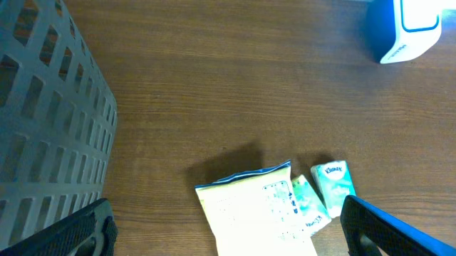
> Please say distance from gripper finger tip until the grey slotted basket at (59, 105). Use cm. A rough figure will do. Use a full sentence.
The distance from the fingertips to the grey slotted basket is 17 cm.
